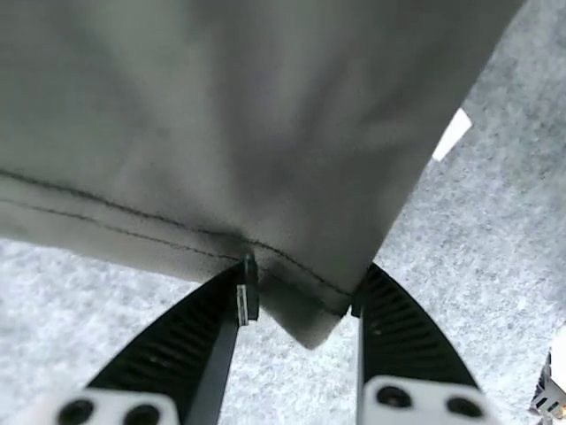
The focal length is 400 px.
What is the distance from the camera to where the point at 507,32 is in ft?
0.418

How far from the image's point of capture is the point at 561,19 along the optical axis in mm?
131

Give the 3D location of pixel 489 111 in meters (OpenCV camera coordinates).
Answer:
(0.075, -0.034, 0.140)

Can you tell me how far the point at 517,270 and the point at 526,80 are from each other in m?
0.088

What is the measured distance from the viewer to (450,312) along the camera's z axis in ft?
0.604

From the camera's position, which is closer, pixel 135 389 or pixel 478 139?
pixel 135 389

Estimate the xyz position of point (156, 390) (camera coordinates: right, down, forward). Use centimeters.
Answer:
(-2.3, 3.6, 8.1)

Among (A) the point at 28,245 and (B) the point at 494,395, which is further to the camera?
(B) the point at 494,395

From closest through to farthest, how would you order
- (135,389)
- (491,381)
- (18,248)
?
(135,389) → (18,248) → (491,381)

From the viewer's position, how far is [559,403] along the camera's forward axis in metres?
0.247

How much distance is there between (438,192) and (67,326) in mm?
140

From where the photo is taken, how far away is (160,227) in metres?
0.135

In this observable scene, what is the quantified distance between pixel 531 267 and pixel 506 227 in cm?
3.2

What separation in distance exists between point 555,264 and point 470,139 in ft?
0.296

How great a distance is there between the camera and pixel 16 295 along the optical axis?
0.127 meters

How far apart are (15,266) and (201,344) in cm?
6.8

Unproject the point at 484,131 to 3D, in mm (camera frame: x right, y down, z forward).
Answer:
(75, -27, 143)

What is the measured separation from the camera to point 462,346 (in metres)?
0.197

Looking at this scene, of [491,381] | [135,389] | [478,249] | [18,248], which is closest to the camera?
[135,389]

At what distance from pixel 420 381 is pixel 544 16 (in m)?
0.123

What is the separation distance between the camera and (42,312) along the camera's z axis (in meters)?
0.132

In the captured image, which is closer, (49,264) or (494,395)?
(49,264)

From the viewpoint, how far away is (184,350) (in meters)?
0.093
